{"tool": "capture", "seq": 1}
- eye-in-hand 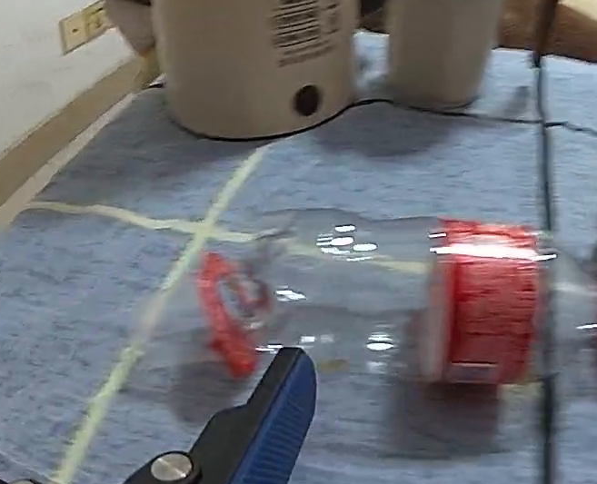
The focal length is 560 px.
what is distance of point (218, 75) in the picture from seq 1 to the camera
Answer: 326 mm
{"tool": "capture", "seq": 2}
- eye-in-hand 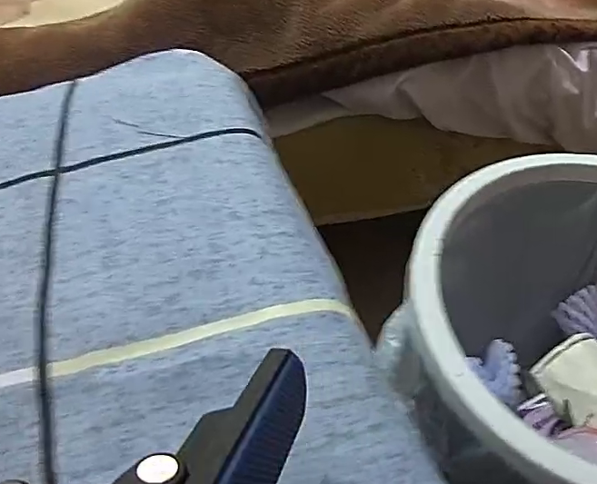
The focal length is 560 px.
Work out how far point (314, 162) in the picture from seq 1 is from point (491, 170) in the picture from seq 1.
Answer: 101 mm
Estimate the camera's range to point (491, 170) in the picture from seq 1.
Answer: 303 mm
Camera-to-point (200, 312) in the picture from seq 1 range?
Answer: 237 mm
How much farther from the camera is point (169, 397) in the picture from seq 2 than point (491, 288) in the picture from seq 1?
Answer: 49 mm
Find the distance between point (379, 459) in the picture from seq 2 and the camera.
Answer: 194 mm
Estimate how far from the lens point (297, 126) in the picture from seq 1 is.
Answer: 351 mm
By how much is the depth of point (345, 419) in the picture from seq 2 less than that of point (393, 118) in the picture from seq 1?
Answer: 143 mm
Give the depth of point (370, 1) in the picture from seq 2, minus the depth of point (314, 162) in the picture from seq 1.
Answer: 272 mm
